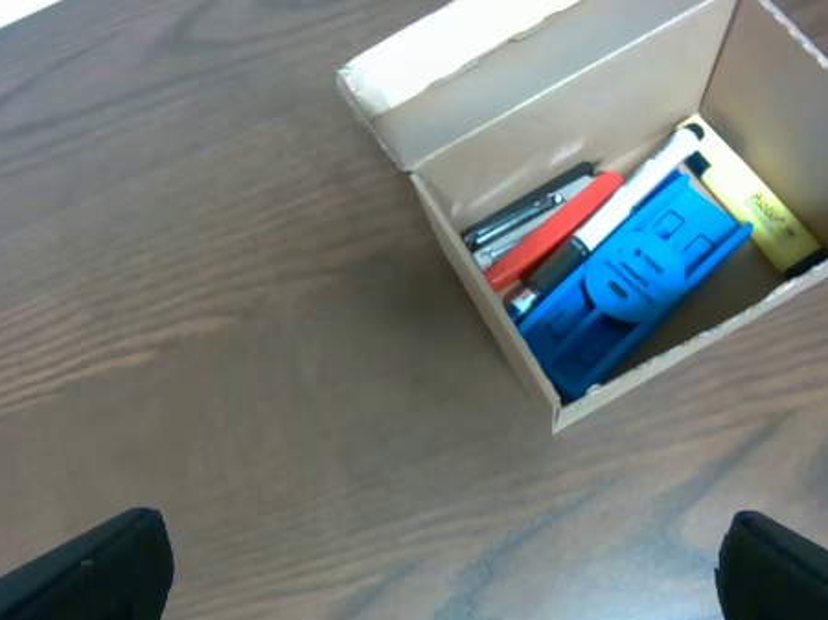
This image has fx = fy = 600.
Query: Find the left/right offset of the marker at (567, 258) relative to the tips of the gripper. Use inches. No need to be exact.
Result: Right by 3 in
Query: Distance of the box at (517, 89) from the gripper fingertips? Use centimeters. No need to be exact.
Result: 25 cm
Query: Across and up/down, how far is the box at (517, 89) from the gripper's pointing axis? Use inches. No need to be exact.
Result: Right by 1 in / up by 2 in
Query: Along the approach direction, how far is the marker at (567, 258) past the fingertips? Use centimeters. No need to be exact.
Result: 26 cm
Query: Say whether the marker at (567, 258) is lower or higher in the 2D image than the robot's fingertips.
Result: Higher
